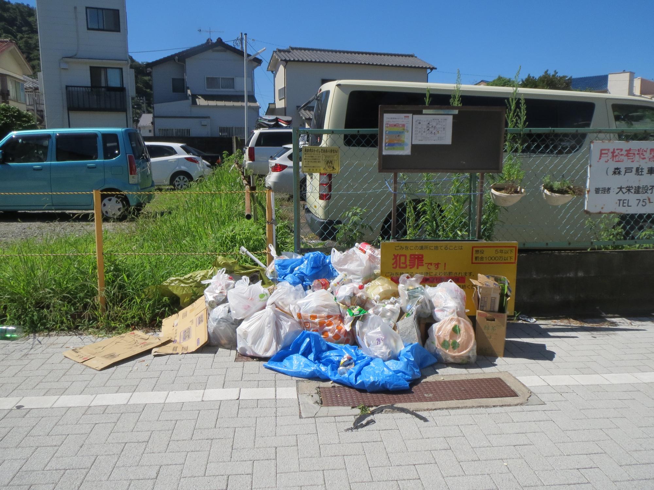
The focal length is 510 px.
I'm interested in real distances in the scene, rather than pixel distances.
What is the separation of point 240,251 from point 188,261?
58 cm

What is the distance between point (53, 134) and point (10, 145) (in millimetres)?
878

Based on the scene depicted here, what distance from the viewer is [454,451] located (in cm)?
296

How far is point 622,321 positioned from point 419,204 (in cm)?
244

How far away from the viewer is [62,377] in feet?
12.7

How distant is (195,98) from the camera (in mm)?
34562

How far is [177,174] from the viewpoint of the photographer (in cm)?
1570

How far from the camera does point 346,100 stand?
6113mm

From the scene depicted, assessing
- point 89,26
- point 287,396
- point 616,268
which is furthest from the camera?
point 89,26

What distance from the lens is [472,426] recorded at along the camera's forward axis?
324cm

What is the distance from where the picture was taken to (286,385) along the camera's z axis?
3789 mm

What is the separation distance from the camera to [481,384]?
3832 mm

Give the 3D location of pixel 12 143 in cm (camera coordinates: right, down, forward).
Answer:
(-630, -203, 1017)

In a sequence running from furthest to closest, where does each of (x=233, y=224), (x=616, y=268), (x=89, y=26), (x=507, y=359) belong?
(x=89, y=26) → (x=233, y=224) → (x=616, y=268) → (x=507, y=359)

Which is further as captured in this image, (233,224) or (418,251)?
(233,224)

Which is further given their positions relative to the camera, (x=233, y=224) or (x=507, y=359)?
(x=233, y=224)

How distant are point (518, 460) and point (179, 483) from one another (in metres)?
1.87

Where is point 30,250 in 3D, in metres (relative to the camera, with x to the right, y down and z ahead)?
(-3.27, 0.06, 5.60)

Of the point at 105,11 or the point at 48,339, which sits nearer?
the point at 48,339

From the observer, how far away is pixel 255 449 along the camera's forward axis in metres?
2.96

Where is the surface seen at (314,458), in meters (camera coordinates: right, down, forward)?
(-0.07, 1.22, 2.89)

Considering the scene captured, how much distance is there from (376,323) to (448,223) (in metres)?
1.77

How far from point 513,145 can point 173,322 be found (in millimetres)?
4064
